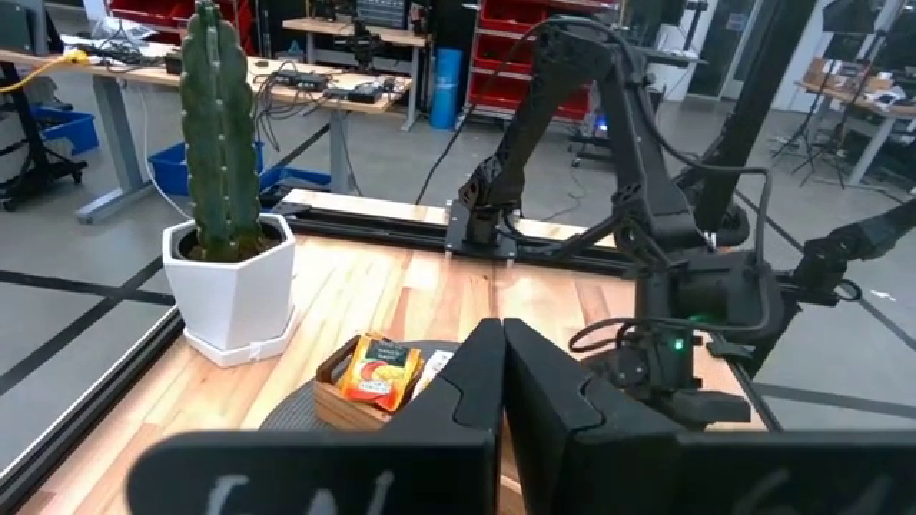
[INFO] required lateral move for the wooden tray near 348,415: left
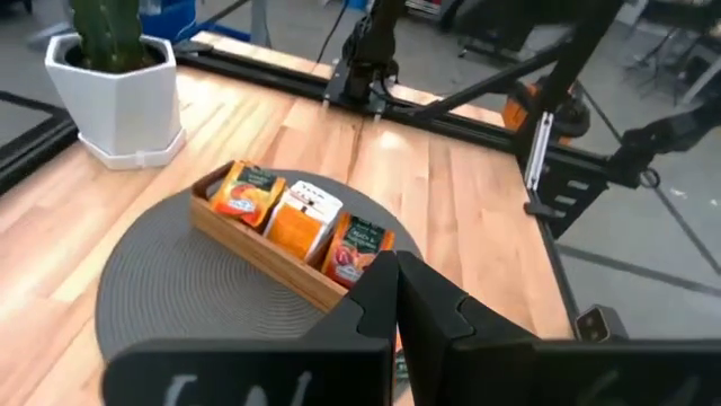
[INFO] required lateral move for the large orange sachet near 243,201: left
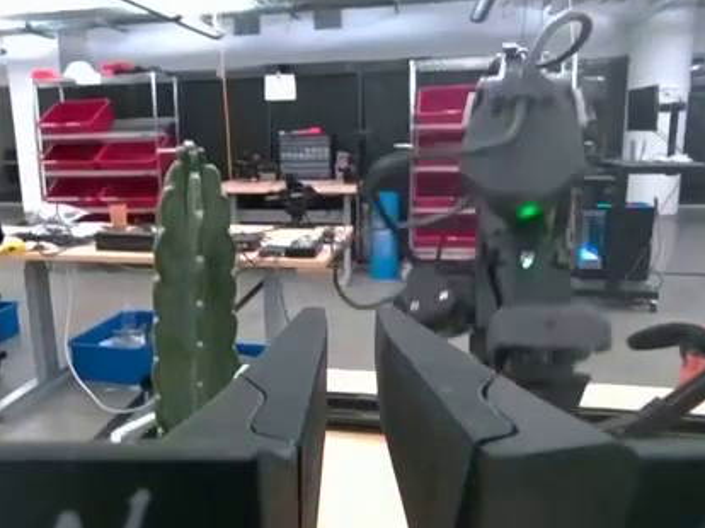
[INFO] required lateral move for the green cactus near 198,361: left
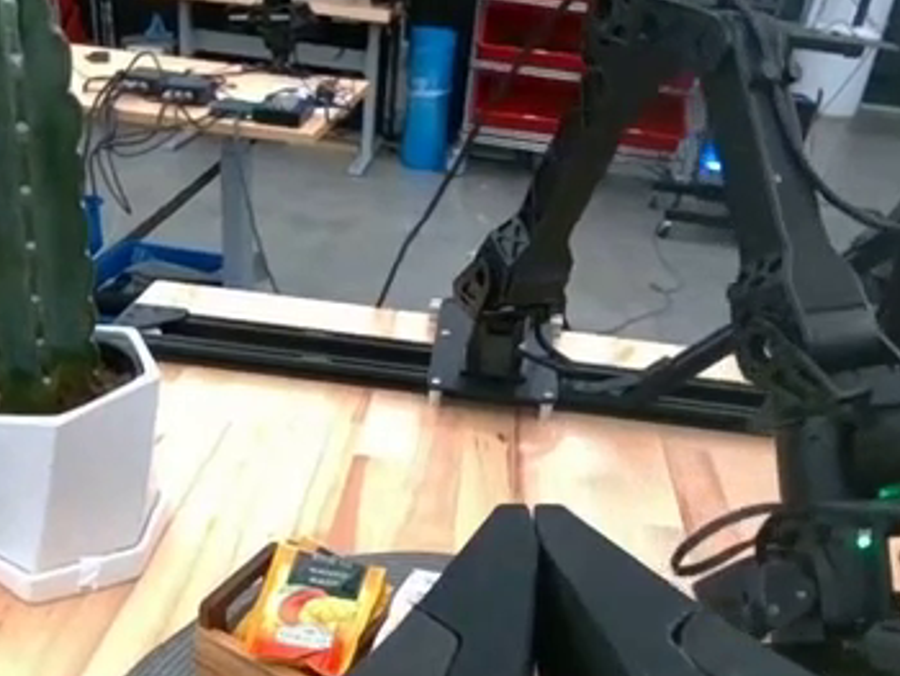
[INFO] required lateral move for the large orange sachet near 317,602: left
